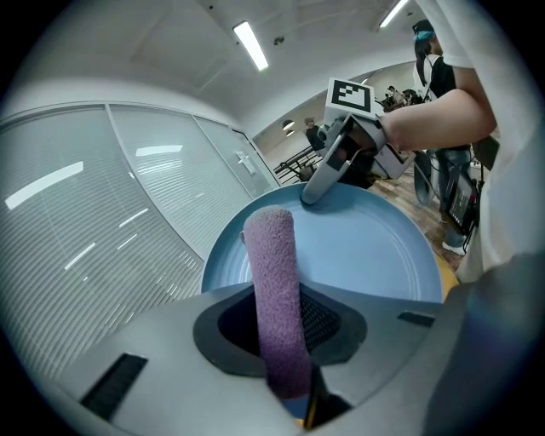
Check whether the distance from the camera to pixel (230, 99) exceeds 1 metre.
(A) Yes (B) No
A
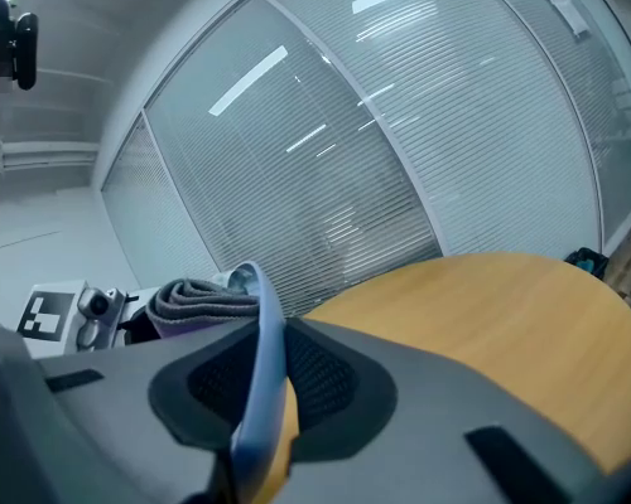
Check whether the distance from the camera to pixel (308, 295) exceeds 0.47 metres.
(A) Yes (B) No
A
